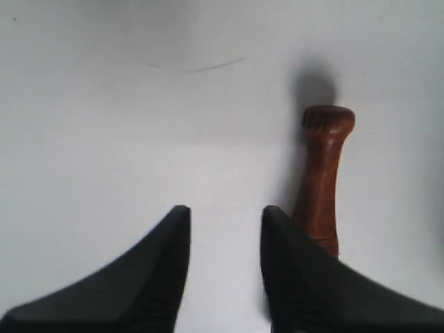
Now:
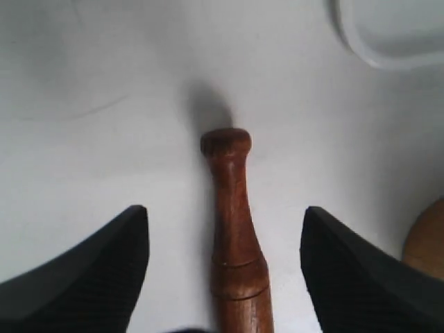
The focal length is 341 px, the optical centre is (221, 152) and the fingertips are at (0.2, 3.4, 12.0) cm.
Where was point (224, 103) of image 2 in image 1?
[332, 80]
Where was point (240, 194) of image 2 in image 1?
[332, 172]
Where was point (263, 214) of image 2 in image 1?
[343, 197]
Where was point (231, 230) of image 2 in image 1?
[317, 205]
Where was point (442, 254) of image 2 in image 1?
out of view
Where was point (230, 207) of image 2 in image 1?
[320, 184]
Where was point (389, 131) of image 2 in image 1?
out of view
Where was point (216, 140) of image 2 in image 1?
[325, 115]
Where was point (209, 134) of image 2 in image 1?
[313, 109]
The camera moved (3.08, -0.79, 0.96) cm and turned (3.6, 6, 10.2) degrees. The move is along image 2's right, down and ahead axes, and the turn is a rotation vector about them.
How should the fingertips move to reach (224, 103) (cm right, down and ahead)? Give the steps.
Same point in image 1: (332, 80)
Lens distortion: small
Corrected for the turn = (332, 80) rotated by (-3.6, -6, -10.2) degrees = (281, 89)
Parallax in x = 281 - 224 = 57 px
Pixels from centre = 281 - 221 = 60 px
Depth = (focal length * move right - pixels from centre * move ahead) / parallax = (341 * 3.08 - 60 * 0.96) / 57 = (1050.28 - 57.6) / 57 = 992.68 / 57 = 17.4 cm
Right of the camera = (x - centre x) * depth / focal length = (224 - 221) * 17.4 / 341 = 0.2 cm
Down from the camera = (y - centre y) * depth / focal length = (103 - 152) * 17.4 / 341 = -2.5 cm
From the fingertips = (right, down, depth) - fingertips = (0.2, -2.5, 17.4) - (0.2, 3.4, 12.0) = (0.0, -5.9, 5.4) cm
Between the fingers? no
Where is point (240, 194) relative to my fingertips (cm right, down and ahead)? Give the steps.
Same point in image 1: (332, 172)
Lens distortion: small
Corrected for the turn = (332, 172) rotated by (-3.6, -6, -10.2) degrees = (298, 176)
Parallax in x = 298 - 240 = 58 px
Pixels from centre = 298 - 221 = 77 px
Depth = (focal length * move right - pixels from centre * move ahead) / parallax = (341 * 3.08 - 77 * 0.96) / 58 = (1050.28 - 73.92) / 58 = 976.36 / 58 = 16.8 cm
Right of the camera = (x - centre x) * depth / focal length = (240 - 221) * 16.8 / 341 = 0.9 cm
Down from the camera = (y - centre y) * depth / focal length = (194 - 152) * 16.8 / 341 = 2.1 cm
From the fingertips = (right, down, depth) - fingertips = (0.9, 2.1, 16.8) - (0.2, 3.4, 12.0) = (0.7, -1.3, 4.8) cm
Between the fingers? no
